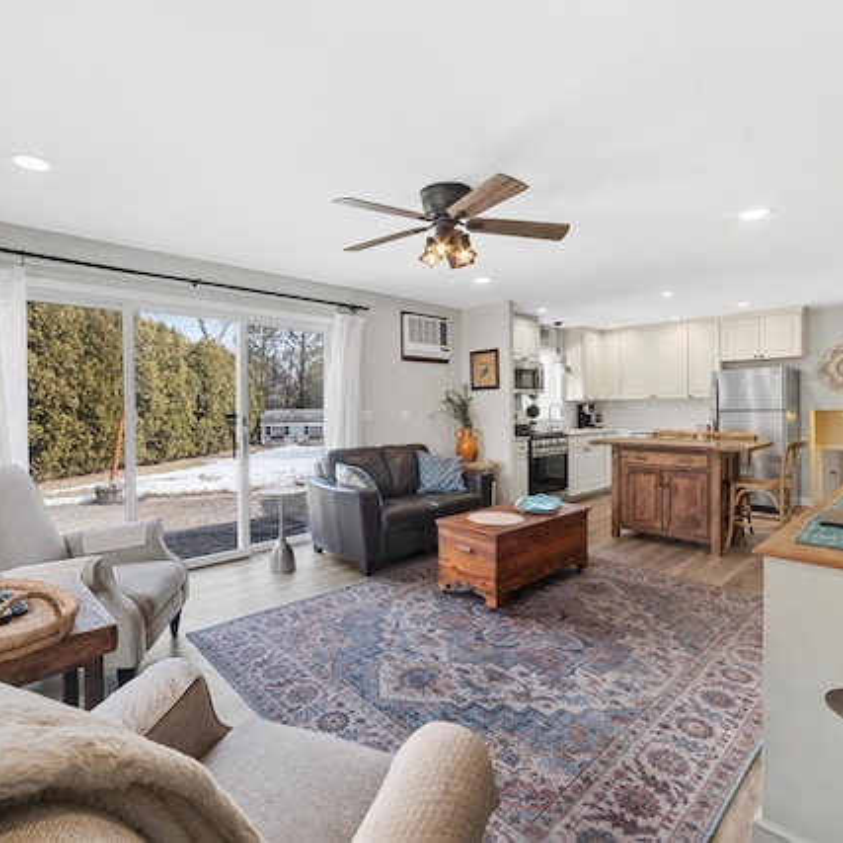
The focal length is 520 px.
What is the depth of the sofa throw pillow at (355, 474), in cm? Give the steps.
Opposite edges: (334, 475), (375, 483)
True size ≈ 32.4 cm
Size in the image = √((375 - 334)² + (483 - 475)²) = 42 px
Distance = focal length · true size / size in the image = 520 · 32.4 / 42 = 401.1 cm
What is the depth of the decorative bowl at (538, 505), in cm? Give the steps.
Opposite edges: (513, 504), (562, 504)
True size ≈ 34.0 cm
Size in the image = 562 - 513 = 49 px
Distance = focal length · true size / size in the image = 520 · 34.0 / 49 = 360.8 cm
